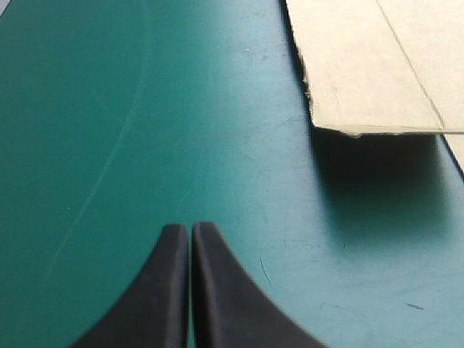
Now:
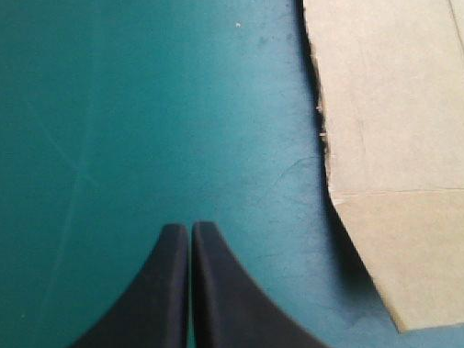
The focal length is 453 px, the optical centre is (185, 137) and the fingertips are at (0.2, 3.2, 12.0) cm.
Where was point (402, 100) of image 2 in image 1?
[364, 78]
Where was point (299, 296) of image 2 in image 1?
[292, 194]
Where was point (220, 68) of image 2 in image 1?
[234, 71]
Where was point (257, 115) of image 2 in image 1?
[261, 94]
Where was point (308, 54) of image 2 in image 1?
[296, 54]
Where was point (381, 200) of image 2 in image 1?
[353, 132]
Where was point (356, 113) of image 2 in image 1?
[331, 83]
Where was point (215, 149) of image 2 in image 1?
[228, 112]
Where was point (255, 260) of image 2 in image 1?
[257, 174]
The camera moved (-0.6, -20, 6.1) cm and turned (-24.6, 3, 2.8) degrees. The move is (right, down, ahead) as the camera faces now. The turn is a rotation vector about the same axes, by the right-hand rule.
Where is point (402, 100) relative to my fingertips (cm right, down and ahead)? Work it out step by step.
Same point in image 1: (364, 78)
Lens distortion: small
Without the rotation = (364, 78) rotated by (24.6, -3, -2.8) degrees = (356, -153)
Parallax in y = -153 - 100 = -253 px
Pixels from centre = -153 - 137 = -290 px
Depth = (focal length · move down - pixels from centre · move ahead) / parallax = (453 · (-20) - (-290) · 6.1) / (-253) = (-9060 - (-1769)) / (-253) = -7291 / (-253) = 28.8 cm
Right of the camera ≈ 13.6 cm
Down from the camera ≈ -2.3 cm
From the fingertips = (right, down, depth) - fingertips = (13.6, -2.3, 28.8) - (0.2, 3.2, 12.0) = (13.4, -5.5, 16.8) cm
Between the fingers? no
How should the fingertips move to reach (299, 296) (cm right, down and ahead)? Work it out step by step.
Same point in image 1: (292, 194)
Lens distortion: small
Without the rotation = (292, 194) rotated by (24.6, -3, -2.8) degrees = (269, -10)
Parallax in y = -10 - 296 = -306 px
Pixels from centre = -10 - 137 = -147 px
Depth = (focal length · move down - pixels from centre · move ahead) / parallax = (453 · (-20) - (-147) · 6.1) / (-306) = (-9060 - (-896.7)) / (-306) = -8163.3 / (-306) = 26.7 cm
Right of the camera = (x - centre x) · depth / focal length = (299 - 185) · 26.7 / 453 = 6.7 cm
Down from the camera = (y - centre y) · depth / focal length = (296 - 137) · 26.7 / 453 = 9.4 cm
From the fingertips = (right, down, depth) - fingertips = (6.7, 9.4, 26.7) - (0.2, 3.2, 12.0) = (6.5, 6.2, 14.7) cm
Between the fingers? no
